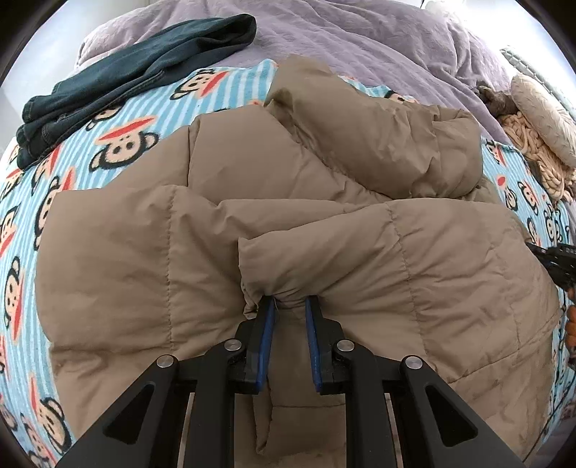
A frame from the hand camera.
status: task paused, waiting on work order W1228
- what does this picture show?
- it shows a robot gripper over a crumpled, puffy brown item lying on patterned bedding.
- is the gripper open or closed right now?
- it's open, with a gap between the two fingers.
- Can you tell me which is farther away, the point located at 119,137 or the spot at pixel 205,234?
- That would be the point located at 119,137.
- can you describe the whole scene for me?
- a puffy brown garment or cover is bunched up on top of a light blue striped sheet with a cartoon face print. there's a folded dark teal cloth at the upper left and a rumpled grey cover along the back. two dark gripper fingers reach in from the bottom of the view.
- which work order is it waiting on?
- it's waiting on work order W1228.
- What's the distance to the spot at pixel 450,103 from the camera position, in inches?
- Somewhere near 13.1 inches.
